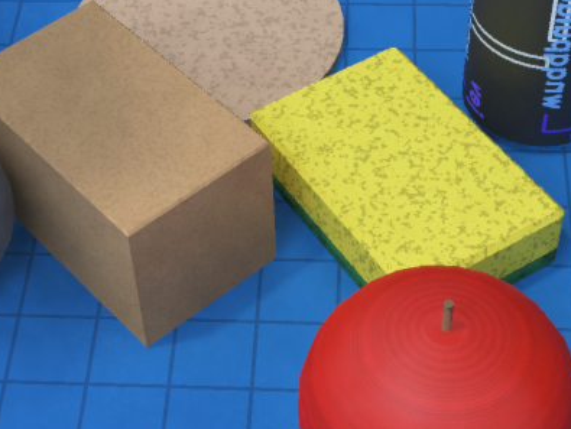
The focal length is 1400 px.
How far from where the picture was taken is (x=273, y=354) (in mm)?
437

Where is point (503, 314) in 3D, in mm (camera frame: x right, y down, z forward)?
(56, 26, 361)

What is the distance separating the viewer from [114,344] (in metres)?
0.44

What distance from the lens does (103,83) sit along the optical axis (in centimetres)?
43.8

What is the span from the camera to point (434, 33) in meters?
0.53

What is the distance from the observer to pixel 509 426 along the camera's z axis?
347mm

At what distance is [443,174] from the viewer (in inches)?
17.73

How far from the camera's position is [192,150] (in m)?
0.42

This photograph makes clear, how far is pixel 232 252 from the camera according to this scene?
0.44 m

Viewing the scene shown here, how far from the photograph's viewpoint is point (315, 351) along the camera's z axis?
37.2 centimetres
